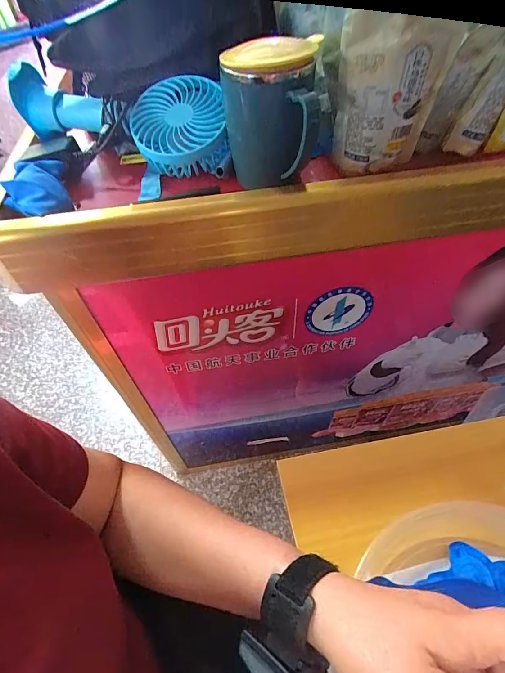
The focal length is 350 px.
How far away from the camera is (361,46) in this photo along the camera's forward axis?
0.944 feet

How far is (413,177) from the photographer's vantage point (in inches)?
12.39

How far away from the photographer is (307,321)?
46.4 centimetres

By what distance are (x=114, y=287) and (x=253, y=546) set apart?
1.469 feet

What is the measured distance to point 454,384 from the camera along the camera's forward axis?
0.688 meters

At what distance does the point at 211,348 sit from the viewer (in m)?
0.479

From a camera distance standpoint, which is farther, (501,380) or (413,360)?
(501,380)

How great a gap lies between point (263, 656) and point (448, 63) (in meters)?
0.479

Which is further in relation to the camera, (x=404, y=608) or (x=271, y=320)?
(x=271, y=320)

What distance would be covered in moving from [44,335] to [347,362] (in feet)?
3.067

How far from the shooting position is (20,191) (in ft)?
0.991

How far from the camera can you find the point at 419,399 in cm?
71.7

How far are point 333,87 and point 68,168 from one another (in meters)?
0.273

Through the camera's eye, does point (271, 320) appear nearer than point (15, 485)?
No

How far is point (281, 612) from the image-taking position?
226 mm

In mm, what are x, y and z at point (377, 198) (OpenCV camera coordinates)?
(113, -126, 320)

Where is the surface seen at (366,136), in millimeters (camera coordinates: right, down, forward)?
(105, -185, 326)

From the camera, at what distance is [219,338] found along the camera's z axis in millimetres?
465

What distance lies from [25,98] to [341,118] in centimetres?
31.1

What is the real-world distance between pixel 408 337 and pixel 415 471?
22.4 cm

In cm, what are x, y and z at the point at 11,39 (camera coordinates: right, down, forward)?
(-129.0, -158.6, 188.6)

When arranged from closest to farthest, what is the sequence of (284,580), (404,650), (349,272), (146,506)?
1. (404,650)
2. (284,580)
3. (146,506)
4. (349,272)

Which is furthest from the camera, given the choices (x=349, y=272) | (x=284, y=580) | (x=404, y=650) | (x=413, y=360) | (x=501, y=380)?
(x=501, y=380)
